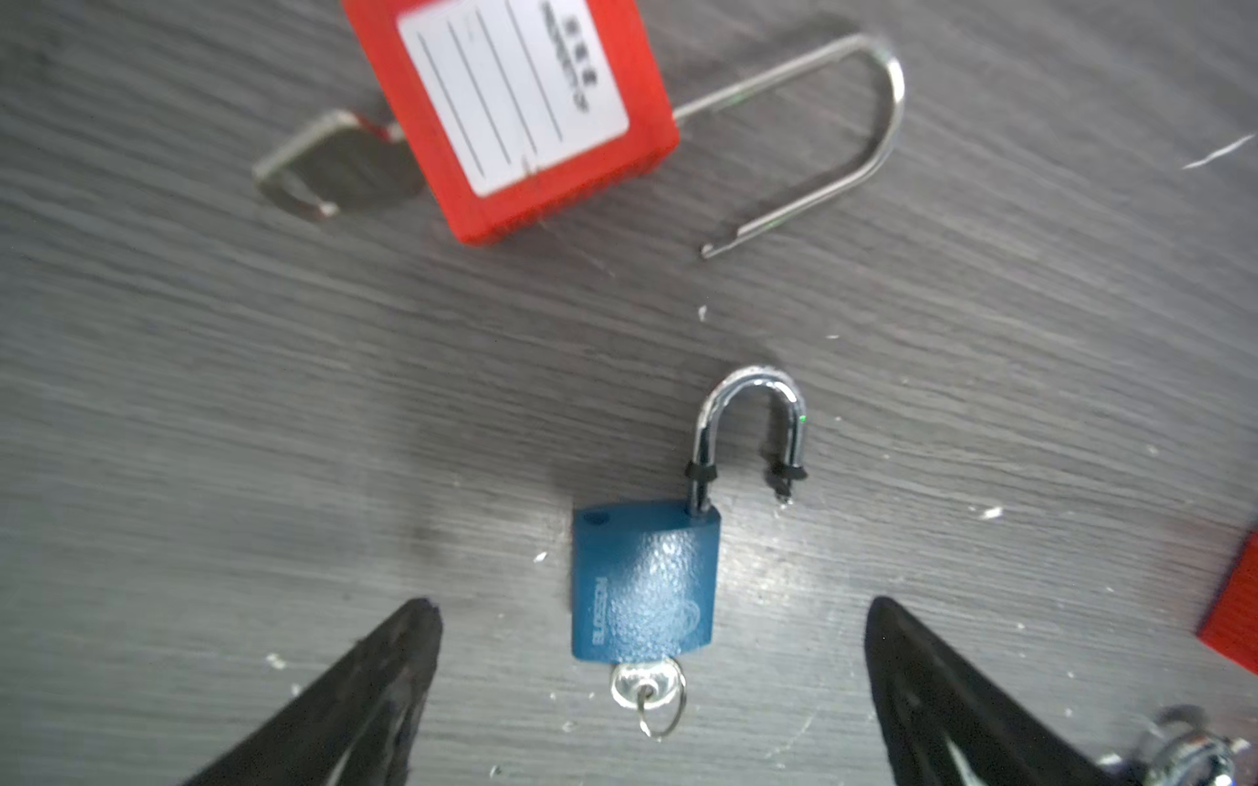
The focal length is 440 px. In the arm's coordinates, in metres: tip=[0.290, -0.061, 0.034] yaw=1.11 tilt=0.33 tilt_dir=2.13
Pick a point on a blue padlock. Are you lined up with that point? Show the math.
Blue padlock: at (643, 585)
Where the gripper would land: (631, 586)
Offset right in the image ≈ 0.003 m
Offset up in the image ≈ 0.000 m
Image right, in the arm's axes = (cos(yaw), sin(yaw)) = (cos(1.11), sin(1.11)) = (0.445, 0.896)
Image up, in the arm's axes = (-sin(yaw), cos(yaw)) = (-0.896, 0.445)
Move = offset right · image right + offset up · image up = 0.003 · (0.445, 0.896) + 0.000 · (-0.896, 0.445) = (0.001, 0.003) m
Goal = tip + move = (0.290, -0.061) + (0.001, 0.003) = (0.291, -0.058) m
Distance to move = √(0.001² + 0.003²) = 0.003 m
Lined up (within 0.02 m)? 0.003 < 0.02, so yes
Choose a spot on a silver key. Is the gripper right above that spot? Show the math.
Silver key: at (643, 683)
Where the gripper would land: (631, 586)
Offset right in the image ≈ 0.006 m
Offset up in the image ≈ -0.041 m
Image right, in the arm's axes = (cos(yaw), sin(yaw)) = (cos(1.11), sin(1.11)) = (0.445, 0.896)
Image up, in the arm's axes = (-sin(yaw), cos(yaw)) = (-0.896, 0.445)
Move = offset right · image right + offset up · image up = 0.006 · (0.445, 0.896) + (-0.041) · (-0.896, 0.445) = (0.039, -0.013) m
Goal = tip + move = (0.290, -0.061) + (0.039, -0.013) = (0.329, -0.074) m
Distance to move = √(0.039² + (-0.013)²) = 0.041 m
Lined up (within 0.02 m)? 0.041 ≥ 0.02, so no
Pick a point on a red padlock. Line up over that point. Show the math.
Red padlock: at (518, 109)
Where the gripper would land: (631, 586)
Offset right in the image ≈ -0.021 m
Offset up in the image ≈ 0.096 m
Image right, in the arm's axes = (cos(yaw), sin(yaw)) = (cos(1.11), sin(1.11)) = (0.445, 0.896)
Image up, in the arm's axes = (-sin(yaw), cos(yaw)) = (-0.896, 0.445)
Move = offset right · image right + offset up · image up = -0.021 · (0.445, 0.896) + 0.096 · (-0.896, 0.445) = (-0.095, 0.024) m
Goal = tip + move = (0.290, -0.061) + (-0.095, 0.024) = (0.195, -0.037) m
Distance to move = √((-0.095)² + 0.024²) = 0.098 m
Lined up already (within 0.02 m)? 0.098 ≥ 0.02, so no
